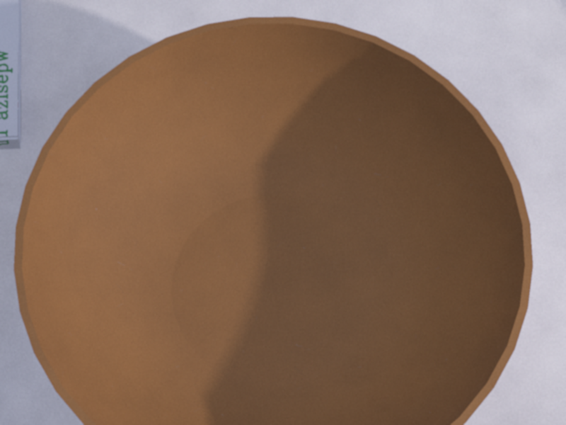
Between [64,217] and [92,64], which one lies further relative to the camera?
[92,64]

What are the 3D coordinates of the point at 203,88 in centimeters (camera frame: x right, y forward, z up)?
(-3.1, 72.9, 4.8)

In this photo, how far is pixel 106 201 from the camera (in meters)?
0.720

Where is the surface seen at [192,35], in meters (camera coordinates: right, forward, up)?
(-0.034, 0.713, 0.067)

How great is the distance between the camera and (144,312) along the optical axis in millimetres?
717

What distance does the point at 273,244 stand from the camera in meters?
0.730

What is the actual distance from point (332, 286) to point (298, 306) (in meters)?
0.015

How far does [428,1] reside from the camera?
30.52 inches

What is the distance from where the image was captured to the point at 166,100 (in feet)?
2.380

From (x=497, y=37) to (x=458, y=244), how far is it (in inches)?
4.03

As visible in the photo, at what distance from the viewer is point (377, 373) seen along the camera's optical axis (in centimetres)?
70.8

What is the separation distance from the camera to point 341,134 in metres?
0.736

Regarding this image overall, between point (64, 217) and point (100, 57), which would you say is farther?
point (100, 57)

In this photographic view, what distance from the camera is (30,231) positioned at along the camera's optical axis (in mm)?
687

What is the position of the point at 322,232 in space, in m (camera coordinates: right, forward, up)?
(0.015, 0.732, -0.008)

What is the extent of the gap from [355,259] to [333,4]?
114 mm

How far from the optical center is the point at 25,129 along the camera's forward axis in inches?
29.57

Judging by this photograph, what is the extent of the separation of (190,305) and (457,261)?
0.103 metres

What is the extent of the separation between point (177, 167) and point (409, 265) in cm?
9.8

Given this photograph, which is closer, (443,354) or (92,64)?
(443,354)
